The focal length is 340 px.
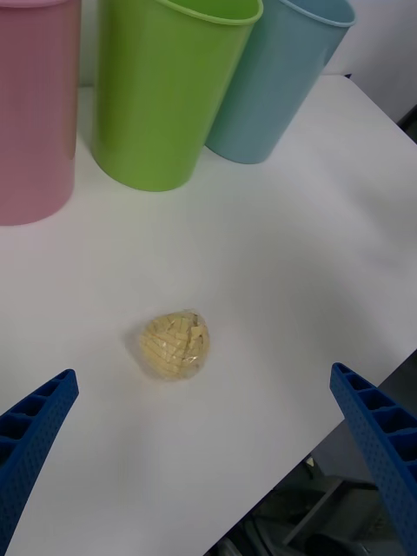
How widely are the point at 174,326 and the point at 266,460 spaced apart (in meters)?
0.166

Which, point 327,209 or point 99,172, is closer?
point 99,172

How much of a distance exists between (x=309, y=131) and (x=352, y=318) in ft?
1.392

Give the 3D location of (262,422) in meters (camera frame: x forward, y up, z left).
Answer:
(0.355, -0.149, -0.058)

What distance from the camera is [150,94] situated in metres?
0.352

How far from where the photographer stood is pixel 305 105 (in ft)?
2.454

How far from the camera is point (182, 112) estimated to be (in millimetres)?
373

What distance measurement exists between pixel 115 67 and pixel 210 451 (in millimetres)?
393

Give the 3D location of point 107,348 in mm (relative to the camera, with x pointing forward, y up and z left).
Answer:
(343, -69, 101)

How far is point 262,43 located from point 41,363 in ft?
1.451

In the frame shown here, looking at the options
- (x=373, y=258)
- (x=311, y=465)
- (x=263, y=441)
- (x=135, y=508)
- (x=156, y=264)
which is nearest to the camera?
(x=135, y=508)

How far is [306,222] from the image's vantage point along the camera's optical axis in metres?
0.544

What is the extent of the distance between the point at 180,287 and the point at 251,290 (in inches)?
3.69

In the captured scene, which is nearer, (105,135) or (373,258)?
(105,135)

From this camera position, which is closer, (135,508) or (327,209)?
(135,508)

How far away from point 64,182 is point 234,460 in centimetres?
34.9

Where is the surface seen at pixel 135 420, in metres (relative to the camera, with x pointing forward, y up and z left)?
(0.317, -0.132, 0.067)

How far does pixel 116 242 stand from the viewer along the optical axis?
1.362 feet

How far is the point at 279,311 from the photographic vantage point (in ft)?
1.424

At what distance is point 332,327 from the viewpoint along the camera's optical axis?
0.448 m

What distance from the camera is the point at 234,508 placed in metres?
0.308

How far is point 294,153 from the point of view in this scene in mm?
637

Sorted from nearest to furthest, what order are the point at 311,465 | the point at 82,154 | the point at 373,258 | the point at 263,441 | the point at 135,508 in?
the point at 135,508
the point at 263,441
the point at 82,154
the point at 373,258
the point at 311,465
